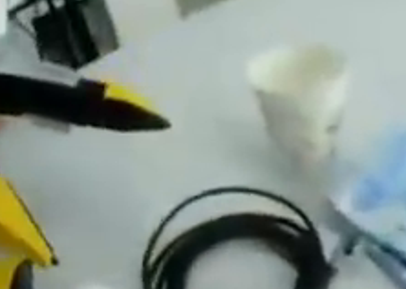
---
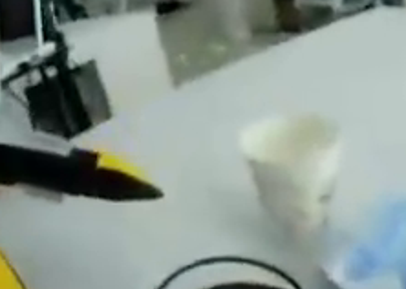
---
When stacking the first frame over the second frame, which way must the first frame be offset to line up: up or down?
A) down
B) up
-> A
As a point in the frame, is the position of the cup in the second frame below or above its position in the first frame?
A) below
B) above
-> A
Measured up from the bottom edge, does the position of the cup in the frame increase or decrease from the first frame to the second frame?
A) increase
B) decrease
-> B
